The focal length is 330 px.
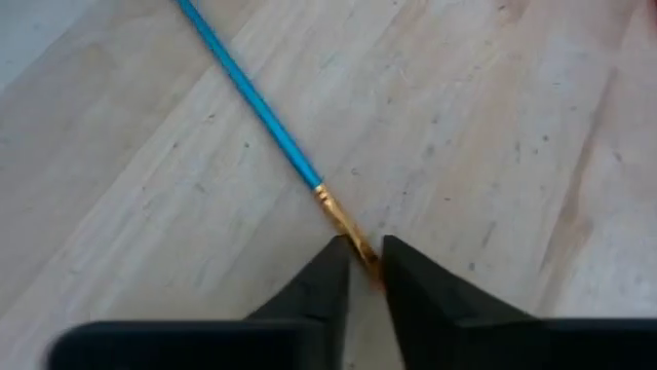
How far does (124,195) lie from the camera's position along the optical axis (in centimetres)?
8.8

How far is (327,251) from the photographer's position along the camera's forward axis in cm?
9.2

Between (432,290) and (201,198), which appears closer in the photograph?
(432,290)

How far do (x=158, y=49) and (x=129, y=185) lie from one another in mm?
40

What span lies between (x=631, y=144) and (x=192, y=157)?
0.144 meters

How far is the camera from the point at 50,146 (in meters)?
0.088

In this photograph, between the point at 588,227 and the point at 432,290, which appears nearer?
the point at 432,290

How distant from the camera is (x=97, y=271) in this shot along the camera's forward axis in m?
0.085

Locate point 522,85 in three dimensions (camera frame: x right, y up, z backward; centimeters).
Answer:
(6.4, 3.4, -11.1)

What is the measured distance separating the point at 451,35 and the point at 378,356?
102 mm

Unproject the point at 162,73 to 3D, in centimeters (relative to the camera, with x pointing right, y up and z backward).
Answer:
(-4.8, 3.3, -9.5)

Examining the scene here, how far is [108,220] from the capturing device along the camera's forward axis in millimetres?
87

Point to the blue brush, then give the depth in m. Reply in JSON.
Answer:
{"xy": [261, 113], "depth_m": 0.096}

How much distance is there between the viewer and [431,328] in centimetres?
6.5

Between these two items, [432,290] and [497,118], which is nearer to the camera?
[432,290]

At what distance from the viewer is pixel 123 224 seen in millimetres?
87

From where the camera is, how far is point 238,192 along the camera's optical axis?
9.3 centimetres

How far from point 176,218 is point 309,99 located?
2.00 inches
